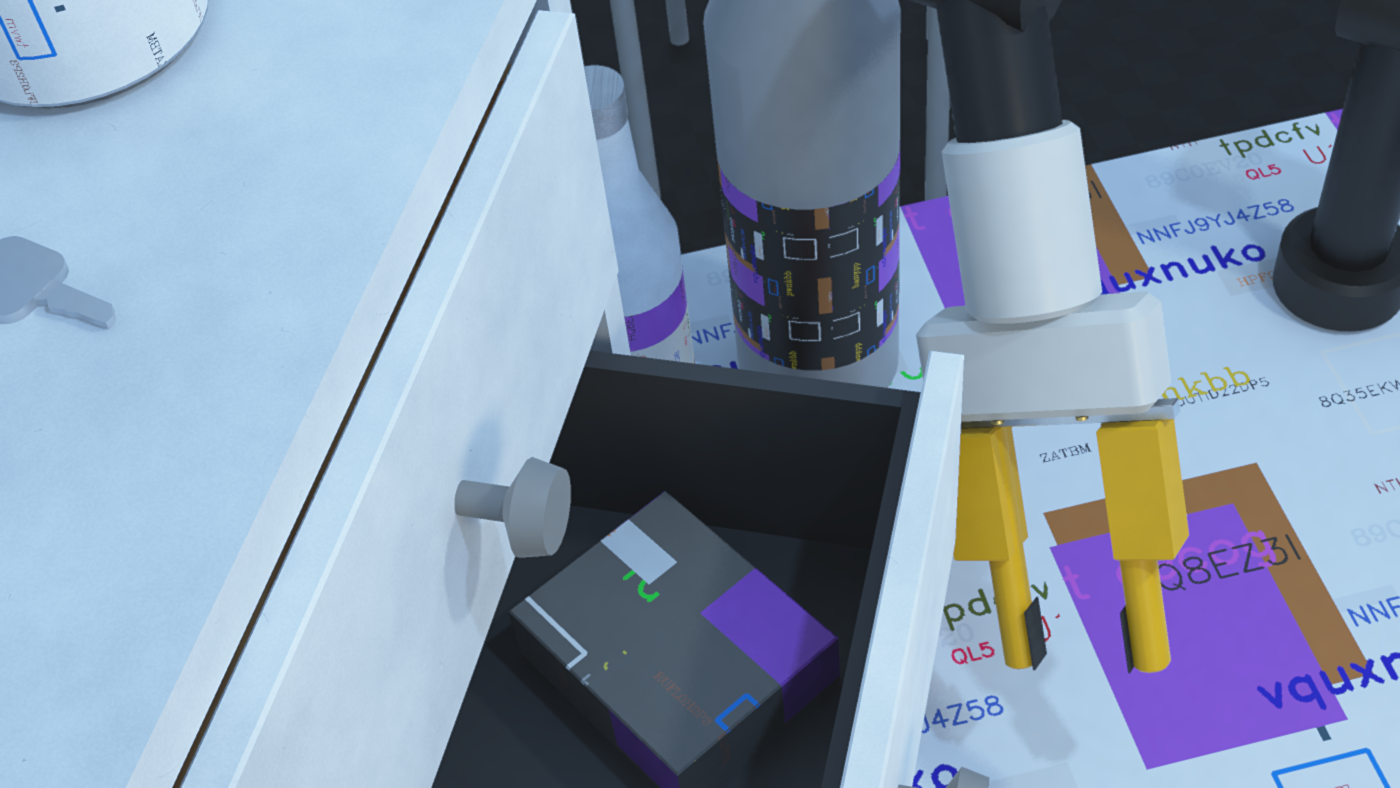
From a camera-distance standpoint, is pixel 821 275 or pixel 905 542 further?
pixel 821 275

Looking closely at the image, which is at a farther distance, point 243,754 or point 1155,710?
point 1155,710

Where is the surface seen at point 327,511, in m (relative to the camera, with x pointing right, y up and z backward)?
(-0.088, -0.028, -0.417)

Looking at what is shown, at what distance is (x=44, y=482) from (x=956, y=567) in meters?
0.546

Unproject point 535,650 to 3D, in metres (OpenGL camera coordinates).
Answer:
(-0.061, -0.095, -0.656)

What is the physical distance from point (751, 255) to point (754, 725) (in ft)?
0.979

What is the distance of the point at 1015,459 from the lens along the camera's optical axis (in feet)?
2.376

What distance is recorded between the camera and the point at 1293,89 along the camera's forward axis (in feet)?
8.054

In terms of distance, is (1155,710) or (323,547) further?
(1155,710)

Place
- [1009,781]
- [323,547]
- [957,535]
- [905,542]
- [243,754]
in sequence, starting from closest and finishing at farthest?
[243,754]
[323,547]
[905,542]
[957,535]
[1009,781]

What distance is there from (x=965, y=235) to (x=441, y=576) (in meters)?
0.279

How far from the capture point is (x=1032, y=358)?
2.218 ft

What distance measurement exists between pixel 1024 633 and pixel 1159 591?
5.9 centimetres

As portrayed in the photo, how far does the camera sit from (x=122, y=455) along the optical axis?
408mm

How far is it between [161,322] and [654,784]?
0.281 metres

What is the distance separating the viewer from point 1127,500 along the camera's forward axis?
68.1 centimetres

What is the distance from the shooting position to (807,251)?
0.840 meters

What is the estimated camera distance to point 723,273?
101.2 cm

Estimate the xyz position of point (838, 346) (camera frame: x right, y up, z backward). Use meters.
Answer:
(0.070, 0.024, -0.894)

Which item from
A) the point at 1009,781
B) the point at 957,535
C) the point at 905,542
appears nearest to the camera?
the point at 905,542

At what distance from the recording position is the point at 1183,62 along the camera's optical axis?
2.510 m

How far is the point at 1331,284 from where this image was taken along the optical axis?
0.923 m

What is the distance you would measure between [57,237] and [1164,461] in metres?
0.412
